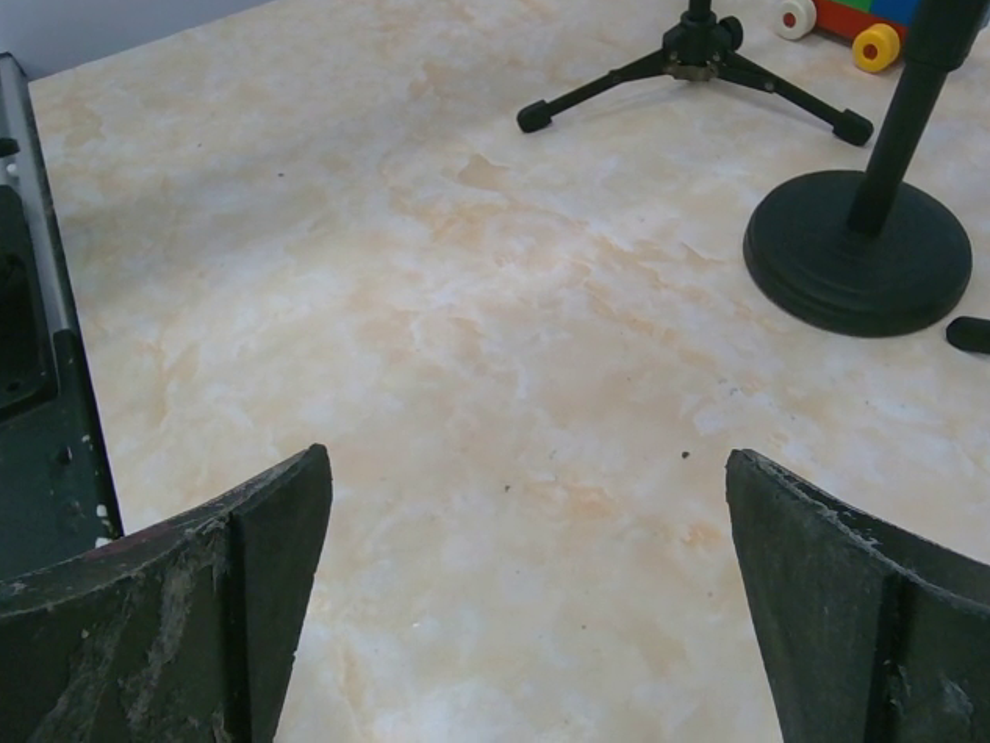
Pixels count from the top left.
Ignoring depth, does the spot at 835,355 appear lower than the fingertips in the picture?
No.

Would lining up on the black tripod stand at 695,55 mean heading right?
Yes.

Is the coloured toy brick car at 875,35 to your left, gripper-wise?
No.

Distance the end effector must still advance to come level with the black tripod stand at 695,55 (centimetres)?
35

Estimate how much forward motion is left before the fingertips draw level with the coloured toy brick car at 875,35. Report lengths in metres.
0.37

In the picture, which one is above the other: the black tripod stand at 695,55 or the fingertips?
The black tripod stand at 695,55.

